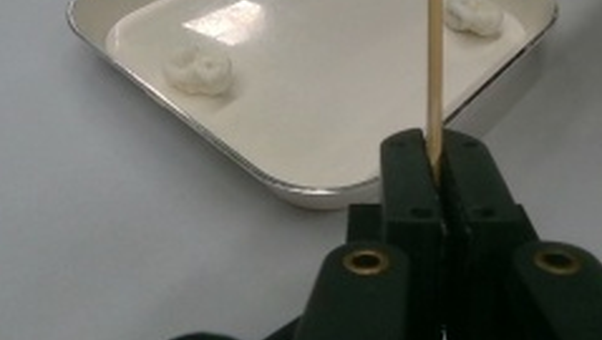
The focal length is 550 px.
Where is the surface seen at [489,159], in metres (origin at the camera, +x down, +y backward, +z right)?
(-0.002, -0.091, 0.033)

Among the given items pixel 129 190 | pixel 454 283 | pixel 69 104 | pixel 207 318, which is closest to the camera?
pixel 454 283

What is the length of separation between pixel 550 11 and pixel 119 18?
17.3cm

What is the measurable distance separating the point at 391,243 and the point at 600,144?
13.7 cm

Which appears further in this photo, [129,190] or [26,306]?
[129,190]

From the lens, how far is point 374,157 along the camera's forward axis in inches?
7.00

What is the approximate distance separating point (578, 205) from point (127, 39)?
178 millimetres

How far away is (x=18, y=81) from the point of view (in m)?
0.212

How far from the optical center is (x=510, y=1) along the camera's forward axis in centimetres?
22.3

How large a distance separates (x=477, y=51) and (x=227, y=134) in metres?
0.103

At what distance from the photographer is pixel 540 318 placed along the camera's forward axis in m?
0.060

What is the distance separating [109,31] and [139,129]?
0.056 m

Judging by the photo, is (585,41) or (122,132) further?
(585,41)

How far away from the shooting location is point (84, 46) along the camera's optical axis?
22.4 centimetres

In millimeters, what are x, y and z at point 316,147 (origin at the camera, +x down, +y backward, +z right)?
(-8, -182, 6)

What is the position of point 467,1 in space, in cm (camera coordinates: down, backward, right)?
(-6.9, -21.3, 6.8)

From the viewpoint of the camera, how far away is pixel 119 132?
0.193m

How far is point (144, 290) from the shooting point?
6.08 inches

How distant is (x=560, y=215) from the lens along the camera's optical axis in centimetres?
16.1

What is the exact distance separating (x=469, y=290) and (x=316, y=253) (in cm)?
8.6

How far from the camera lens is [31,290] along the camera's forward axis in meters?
0.157

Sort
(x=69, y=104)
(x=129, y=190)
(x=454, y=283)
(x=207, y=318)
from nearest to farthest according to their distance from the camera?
(x=454, y=283) < (x=207, y=318) < (x=129, y=190) < (x=69, y=104)

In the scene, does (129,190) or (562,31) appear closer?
(129,190)
